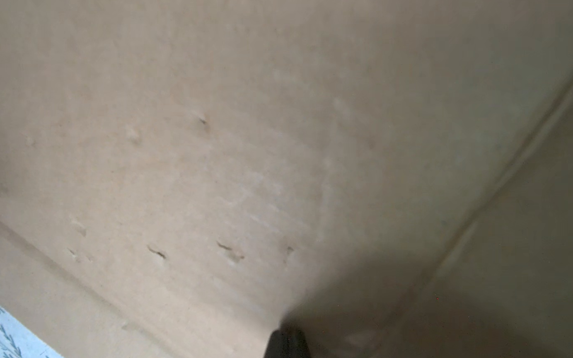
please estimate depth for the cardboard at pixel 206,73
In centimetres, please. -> 7.2 centimetres
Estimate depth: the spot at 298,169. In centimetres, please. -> 7.3 centimetres
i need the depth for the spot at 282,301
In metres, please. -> 0.090 metres
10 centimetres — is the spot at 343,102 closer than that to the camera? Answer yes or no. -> yes
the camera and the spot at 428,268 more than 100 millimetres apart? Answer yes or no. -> no
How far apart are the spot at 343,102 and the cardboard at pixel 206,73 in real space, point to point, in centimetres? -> 3.6 centimetres
